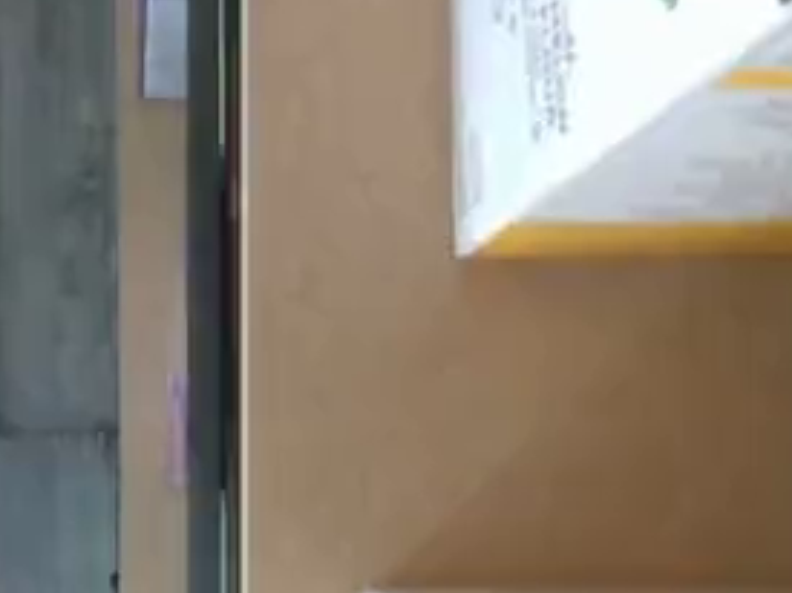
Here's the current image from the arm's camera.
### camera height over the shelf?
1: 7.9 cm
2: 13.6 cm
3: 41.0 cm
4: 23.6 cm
4

